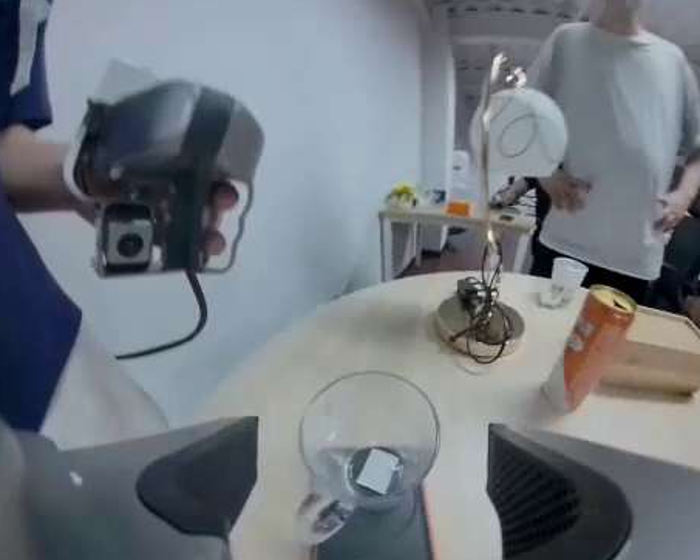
- Estimate, in the real 3D scene, the distance from the point at (527, 501) to the point at (549, 421).
- about 0.251 metres
- What's the range from the camera to the point at (527, 501)?
- about 0.039 metres
- What's the depth of the point at (502, 140) in this frame?
- about 0.240 metres
- Say the depth of the point at (549, 421).
- about 0.186 metres
- Measure how far the point at (510, 404) and the point at (407, 286) are from each other.
- about 0.353 metres
- Depth-wise, which is further back, the point at (510, 404) or the point at (407, 286)?
- the point at (407, 286)
- depth from camera for the point at (218, 398)
- about 0.280 metres
